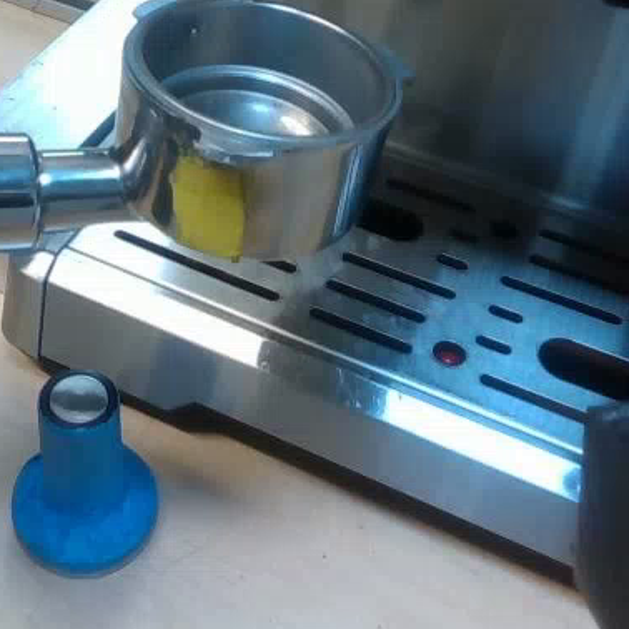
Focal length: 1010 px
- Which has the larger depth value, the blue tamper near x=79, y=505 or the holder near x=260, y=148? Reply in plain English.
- Of the blue tamper near x=79, y=505 and the holder near x=260, y=148, the camera is farther from the blue tamper.
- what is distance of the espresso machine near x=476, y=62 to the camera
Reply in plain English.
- In camera coordinates, the espresso machine near x=476, y=62 has a depth of 37.7 centimetres.
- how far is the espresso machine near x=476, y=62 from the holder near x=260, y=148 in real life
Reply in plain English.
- The distance from the holder near x=260, y=148 to the espresso machine near x=476, y=62 is 21.2 centimetres.
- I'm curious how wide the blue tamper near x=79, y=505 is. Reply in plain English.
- The estimated width of the blue tamper near x=79, y=505 is 4.7 centimetres.
